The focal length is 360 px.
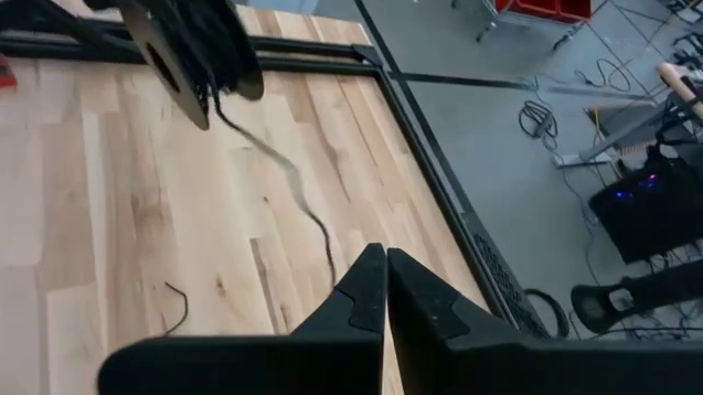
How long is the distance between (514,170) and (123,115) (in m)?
2.133

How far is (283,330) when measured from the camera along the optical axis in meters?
0.452

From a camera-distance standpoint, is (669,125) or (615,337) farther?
(669,125)

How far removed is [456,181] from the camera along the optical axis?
1.920 metres

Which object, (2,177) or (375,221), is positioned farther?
(375,221)

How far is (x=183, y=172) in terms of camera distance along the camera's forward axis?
0.505m

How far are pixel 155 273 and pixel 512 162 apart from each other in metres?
2.189

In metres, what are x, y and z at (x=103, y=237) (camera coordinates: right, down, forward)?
(-0.296, 0.048, 0.423)

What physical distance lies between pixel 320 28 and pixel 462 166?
1.412 metres

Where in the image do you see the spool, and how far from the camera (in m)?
(198, 44), 0.178 m

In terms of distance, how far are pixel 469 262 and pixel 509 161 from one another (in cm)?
177.9

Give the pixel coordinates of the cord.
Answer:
(290, 177)

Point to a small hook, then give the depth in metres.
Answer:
(185, 313), 0.418 metres

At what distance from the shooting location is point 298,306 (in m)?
0.475

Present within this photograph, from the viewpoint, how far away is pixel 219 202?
1.651 feet

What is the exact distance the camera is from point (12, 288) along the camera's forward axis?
0.367 meters

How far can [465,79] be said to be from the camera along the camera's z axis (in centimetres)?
247.0

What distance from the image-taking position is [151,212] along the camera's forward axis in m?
0.459

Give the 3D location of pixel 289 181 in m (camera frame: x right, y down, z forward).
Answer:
(-0.098, -0.025, 0.568)

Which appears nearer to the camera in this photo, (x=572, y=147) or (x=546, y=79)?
(x=572, y=147)
